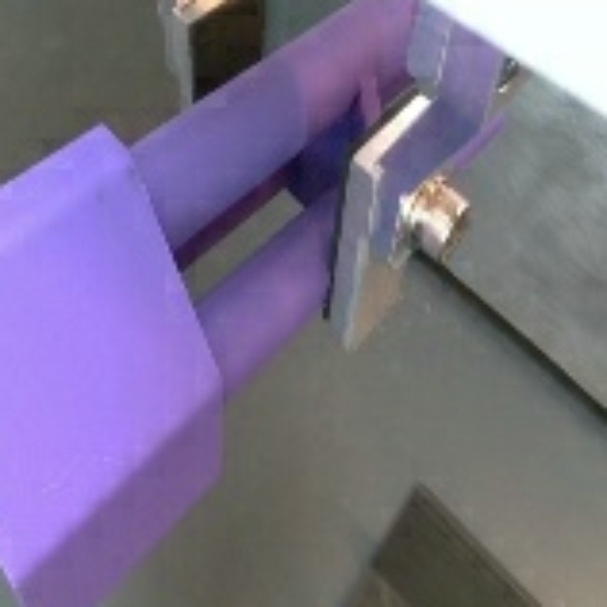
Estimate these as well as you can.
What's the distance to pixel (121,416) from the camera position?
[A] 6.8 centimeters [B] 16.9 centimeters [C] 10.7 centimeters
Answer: C
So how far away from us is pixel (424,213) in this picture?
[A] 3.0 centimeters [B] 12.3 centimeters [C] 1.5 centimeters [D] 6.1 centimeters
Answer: B
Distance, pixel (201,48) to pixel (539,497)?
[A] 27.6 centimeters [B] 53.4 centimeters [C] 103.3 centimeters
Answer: A
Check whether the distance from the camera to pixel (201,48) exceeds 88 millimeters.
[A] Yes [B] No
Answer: A
